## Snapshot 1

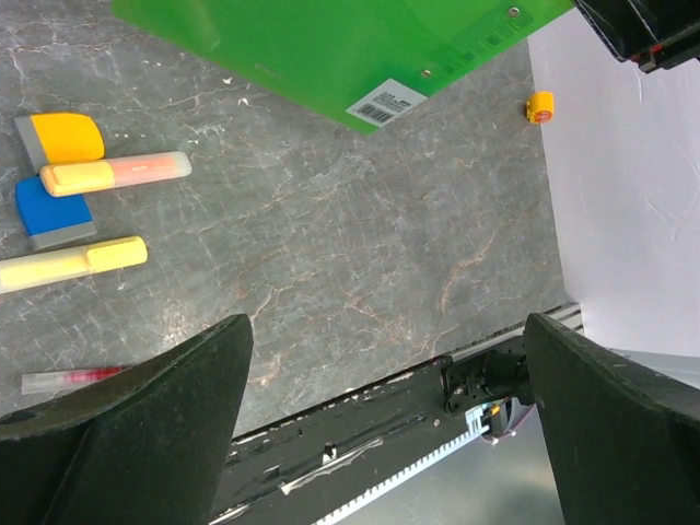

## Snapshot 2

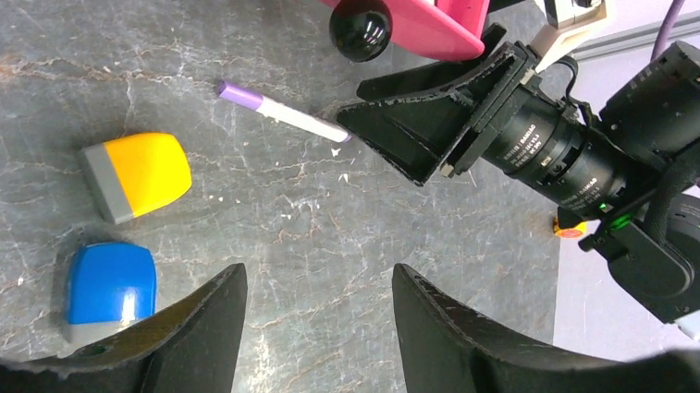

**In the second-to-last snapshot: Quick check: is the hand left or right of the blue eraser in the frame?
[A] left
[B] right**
[B] right

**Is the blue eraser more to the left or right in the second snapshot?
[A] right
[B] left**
[B] left

